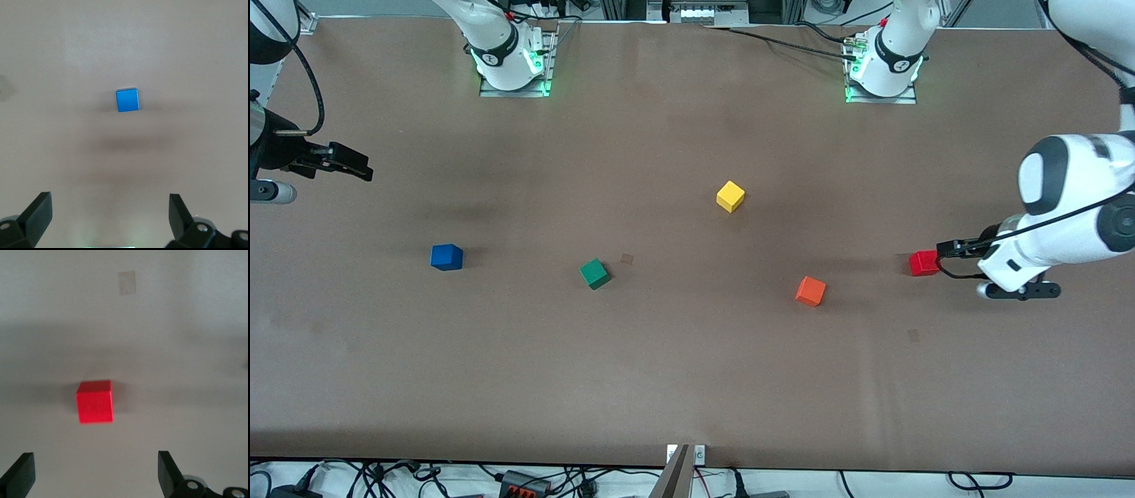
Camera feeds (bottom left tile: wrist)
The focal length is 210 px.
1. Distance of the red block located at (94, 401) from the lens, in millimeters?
290 mm.
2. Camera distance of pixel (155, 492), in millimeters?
It's 401 mm away.
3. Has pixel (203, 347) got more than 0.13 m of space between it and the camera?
yes
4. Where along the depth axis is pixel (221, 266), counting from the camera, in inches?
Roughly 11.3 in from the viewpoint.
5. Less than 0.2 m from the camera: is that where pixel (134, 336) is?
no
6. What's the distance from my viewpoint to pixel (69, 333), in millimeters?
Somewhere near 304 mm.
